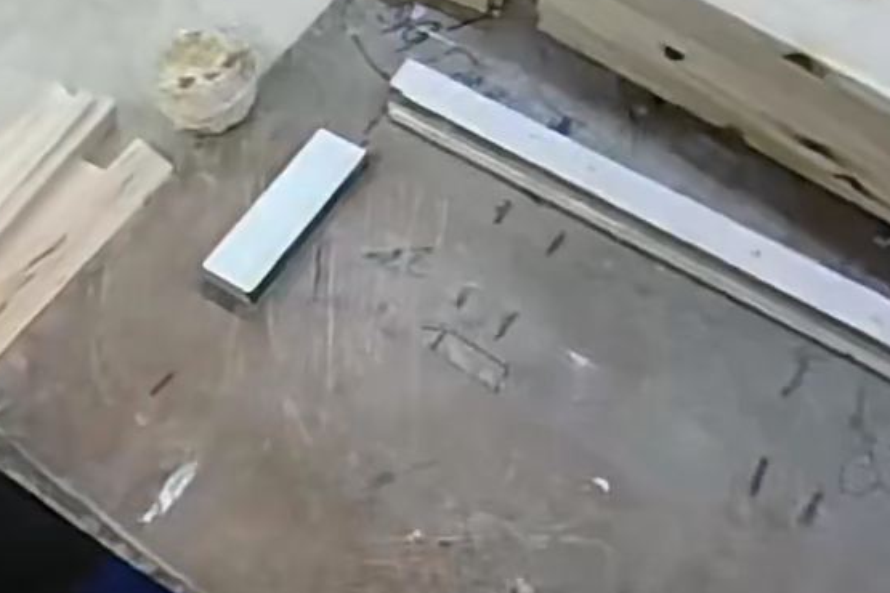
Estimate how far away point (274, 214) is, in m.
0.53
